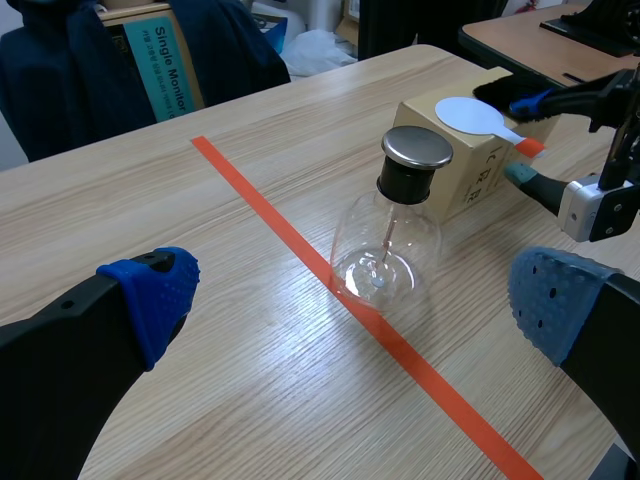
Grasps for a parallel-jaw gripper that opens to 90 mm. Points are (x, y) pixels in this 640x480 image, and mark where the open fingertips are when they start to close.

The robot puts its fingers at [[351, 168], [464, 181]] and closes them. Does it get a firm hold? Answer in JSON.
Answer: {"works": true}

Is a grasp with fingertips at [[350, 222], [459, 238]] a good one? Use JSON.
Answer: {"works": false, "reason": "misses"}

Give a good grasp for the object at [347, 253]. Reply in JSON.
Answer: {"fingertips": [[358, 155], [462, 207]]}

